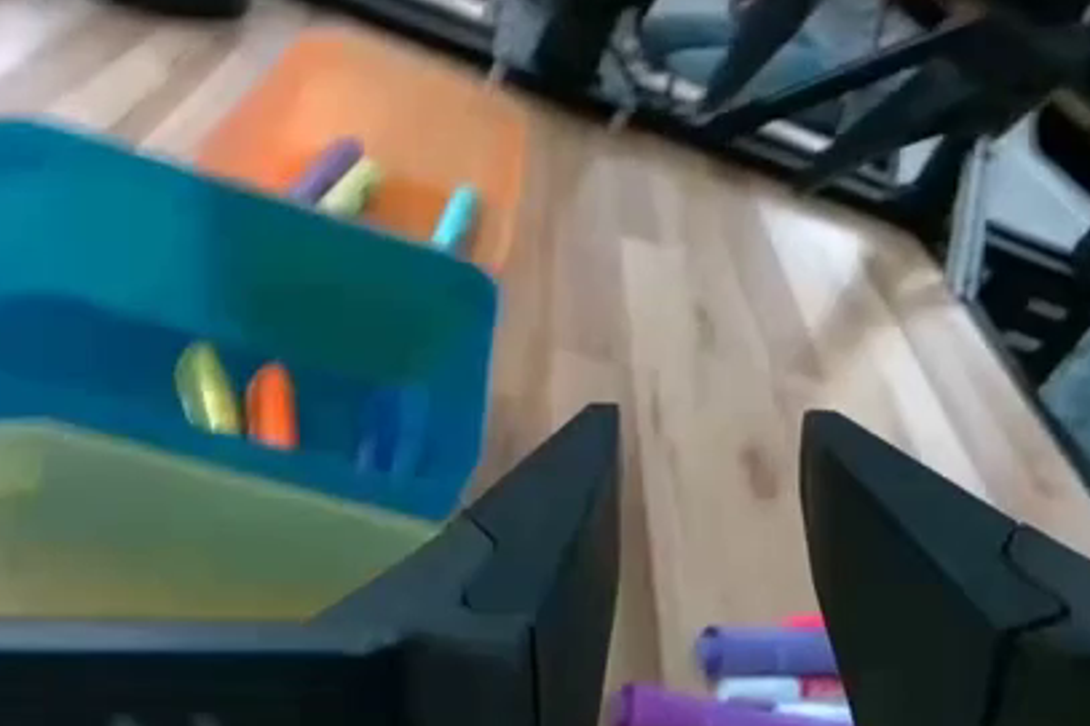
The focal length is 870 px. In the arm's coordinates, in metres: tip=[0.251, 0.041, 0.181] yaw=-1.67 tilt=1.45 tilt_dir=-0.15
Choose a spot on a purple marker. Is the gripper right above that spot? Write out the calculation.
Purple marker: at (662, 719)
Where the gripper would land: below the image
Error right in the image ≈ 0.057 m
Error up in the image ≈ 0.097 m
Image right, in the arm's axes = (cos(yaw), sin(yaw)) = (cos(-1.67), sin(-1.67)) = (-0.099, -0.995)
Image up, in the arm's axes = (-sin(yaw), cos(yaw)) = (0.995, -0.099)
Move = error right * image right + error up * image up = 0.057 * (-0.099, -0.995) + 0.097 * (0.995, -0.099) = (0.091, -0.066) m
Goal = tip + move = (0.251, 0.041) + (0.091, -0.066) = (0.342, -0.025) m
Distance to move = sqrt(0.091^2 + (-0.066)^2) = 0.112 m
Lined up (within 0.02 m)? 0.112 >= 0.02, so no
